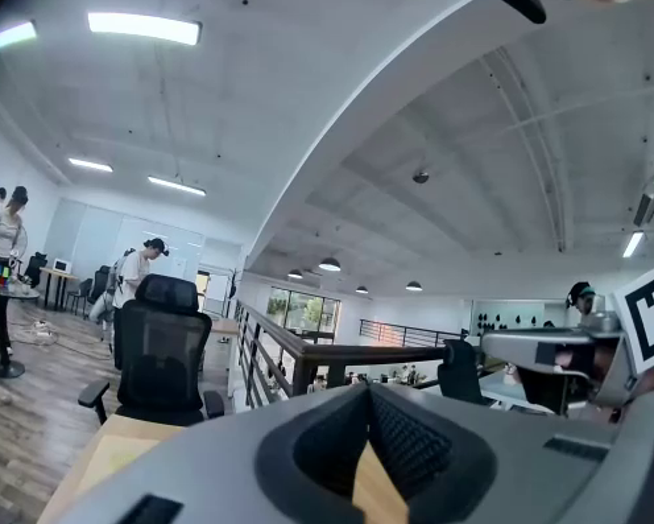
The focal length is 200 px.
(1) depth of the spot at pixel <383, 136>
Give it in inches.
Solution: 103.6 inches
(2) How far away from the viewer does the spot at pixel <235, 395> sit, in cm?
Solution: 179.8 centimetres
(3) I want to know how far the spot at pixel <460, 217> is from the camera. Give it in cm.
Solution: 379.8 centimetres
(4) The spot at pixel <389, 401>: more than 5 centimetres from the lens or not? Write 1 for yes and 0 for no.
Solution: 1
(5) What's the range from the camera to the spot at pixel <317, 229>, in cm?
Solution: 575.7 centimetres
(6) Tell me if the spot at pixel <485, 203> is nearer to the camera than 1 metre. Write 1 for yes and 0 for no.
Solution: 0
